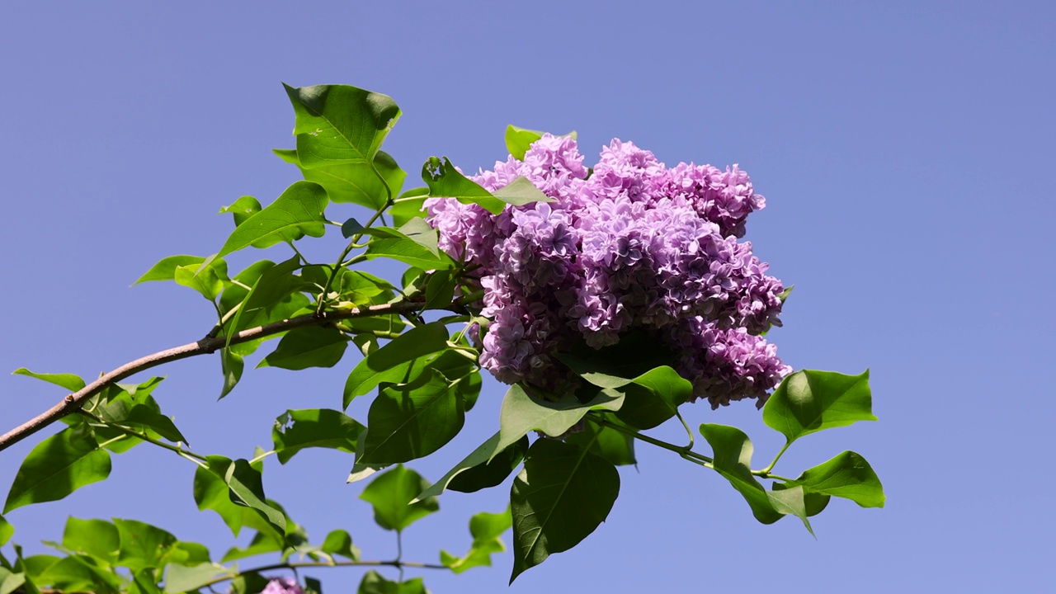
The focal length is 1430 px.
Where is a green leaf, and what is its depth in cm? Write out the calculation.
Location: (558, 500)
Opposite edges: (510, 582), (589, 452)
Span in pixels = sqrt((589 - 510)^2 + (582 - 452)^2) = 152 px
Real span: about 7.0 cm
Distance from the camera = focal length * real span / span in pixels = 1430 * 7.0 / 152 = 65.9 cm
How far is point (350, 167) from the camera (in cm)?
70.6
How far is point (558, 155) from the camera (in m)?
0.70
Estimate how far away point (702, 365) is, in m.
0.67
